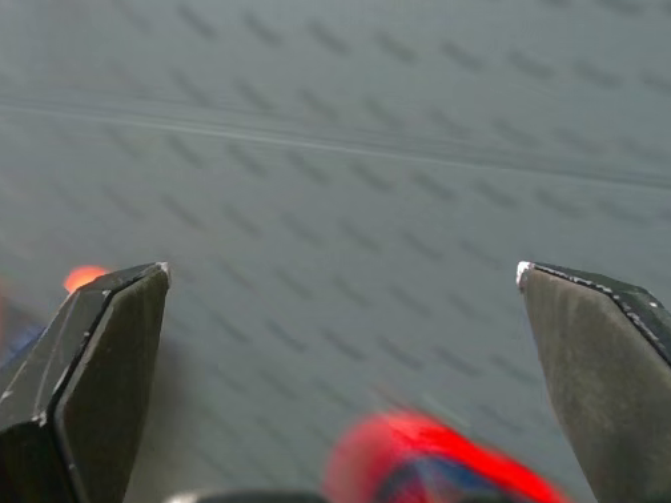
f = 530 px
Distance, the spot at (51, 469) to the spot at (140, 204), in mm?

168 mm

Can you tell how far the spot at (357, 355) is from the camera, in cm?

22.8 cm

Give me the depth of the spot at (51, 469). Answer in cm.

6.0 cm

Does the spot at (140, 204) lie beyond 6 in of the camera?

yes

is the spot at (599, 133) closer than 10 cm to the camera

no

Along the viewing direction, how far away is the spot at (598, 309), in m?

0.082 m

